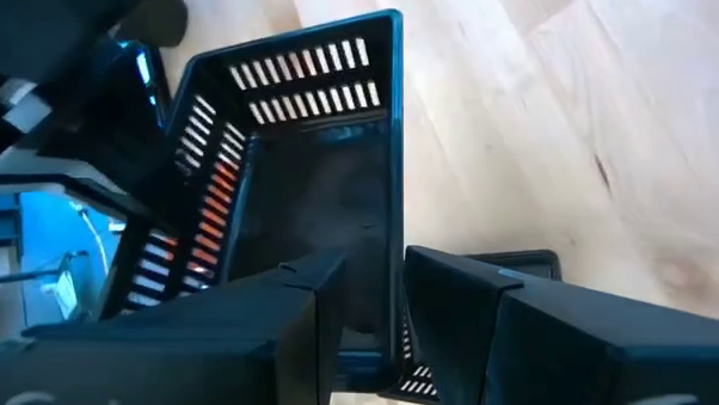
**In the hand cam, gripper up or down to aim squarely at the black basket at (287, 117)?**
Up.

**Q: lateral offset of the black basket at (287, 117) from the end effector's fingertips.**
Left 4.2 centimetres.

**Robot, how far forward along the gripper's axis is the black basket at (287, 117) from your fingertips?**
~13.7 centimetres.

